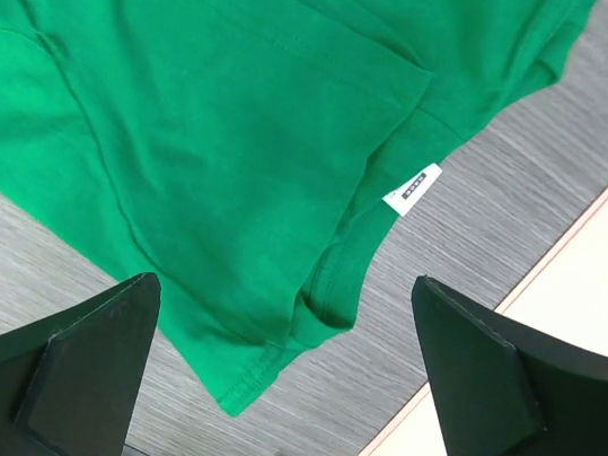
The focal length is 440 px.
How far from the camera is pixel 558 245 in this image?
0.793 ft

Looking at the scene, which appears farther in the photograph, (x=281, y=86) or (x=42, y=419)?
(x=281, y=86)

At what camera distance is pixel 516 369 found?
82mm

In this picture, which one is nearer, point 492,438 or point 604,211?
point 492,438

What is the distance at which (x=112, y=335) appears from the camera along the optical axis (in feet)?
0.359

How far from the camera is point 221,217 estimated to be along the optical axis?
0.224 metres

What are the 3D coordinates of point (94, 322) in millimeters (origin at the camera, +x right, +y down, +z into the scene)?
(-48, 22, 99)

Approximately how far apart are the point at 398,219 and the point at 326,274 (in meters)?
0.049

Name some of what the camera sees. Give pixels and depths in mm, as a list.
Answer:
- pale pink sheet (595, 287): 247 mm
- small white label (412, 189): 229 mm

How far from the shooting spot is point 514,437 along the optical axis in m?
0.083

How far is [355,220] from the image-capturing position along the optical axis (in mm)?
231

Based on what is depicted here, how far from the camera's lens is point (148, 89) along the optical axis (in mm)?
203

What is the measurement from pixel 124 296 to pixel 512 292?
21.4cm

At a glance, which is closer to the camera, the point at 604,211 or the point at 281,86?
the point at 281,86

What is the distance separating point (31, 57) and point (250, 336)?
0.166 m

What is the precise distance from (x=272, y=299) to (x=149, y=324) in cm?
10.3

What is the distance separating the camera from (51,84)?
19.9 centimetres

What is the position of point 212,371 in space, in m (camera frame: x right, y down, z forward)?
(-0.046, 0.072, 0.219)
